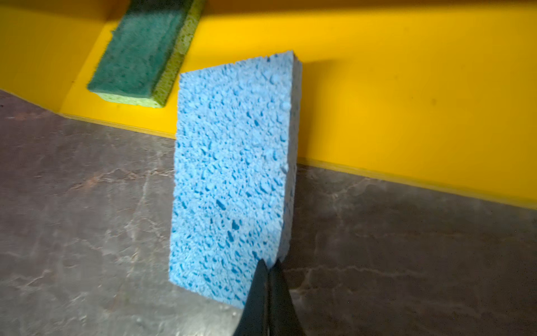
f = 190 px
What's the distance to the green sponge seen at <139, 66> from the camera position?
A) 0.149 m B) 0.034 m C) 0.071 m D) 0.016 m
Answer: A
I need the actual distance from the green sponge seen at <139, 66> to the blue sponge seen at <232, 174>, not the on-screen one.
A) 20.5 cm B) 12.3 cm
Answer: B
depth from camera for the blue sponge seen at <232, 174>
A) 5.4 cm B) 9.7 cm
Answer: B
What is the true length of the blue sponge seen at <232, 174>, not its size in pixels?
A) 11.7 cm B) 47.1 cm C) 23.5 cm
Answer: A
